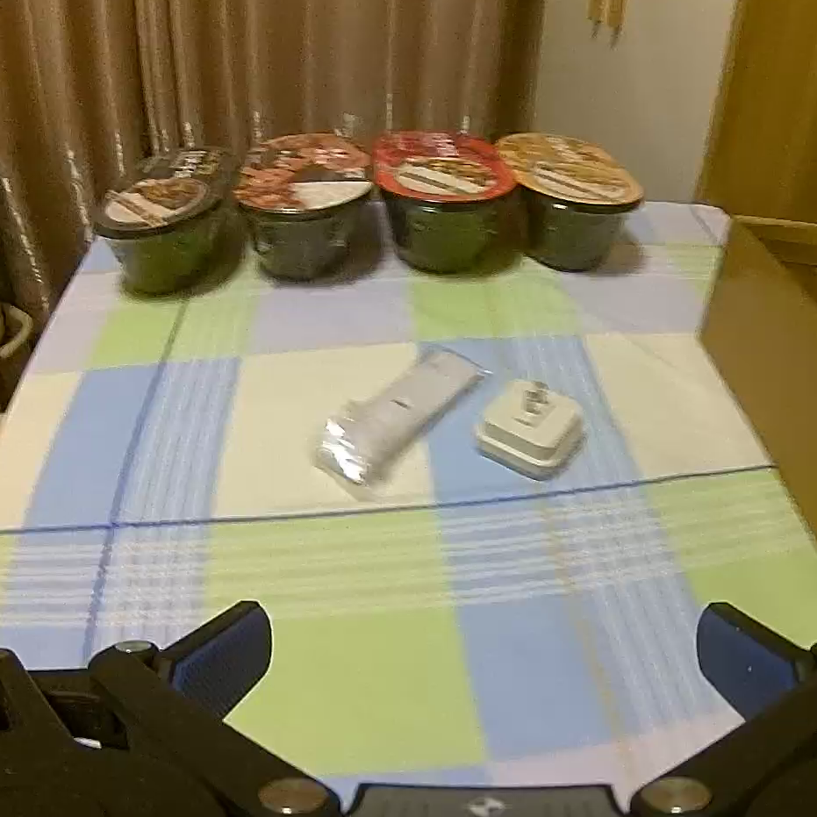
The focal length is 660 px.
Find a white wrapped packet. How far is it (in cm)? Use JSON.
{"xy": [398, 421], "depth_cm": 44.6}
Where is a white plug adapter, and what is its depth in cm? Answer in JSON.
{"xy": [529, 435], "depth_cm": 42.9}
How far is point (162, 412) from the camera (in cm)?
45.6
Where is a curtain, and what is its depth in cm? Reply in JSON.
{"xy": [191, 22], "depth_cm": 110.4}
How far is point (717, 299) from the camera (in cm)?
52.5
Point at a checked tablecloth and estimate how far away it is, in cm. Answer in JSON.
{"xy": [341, 680], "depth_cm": 32.5}
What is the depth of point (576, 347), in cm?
54.7
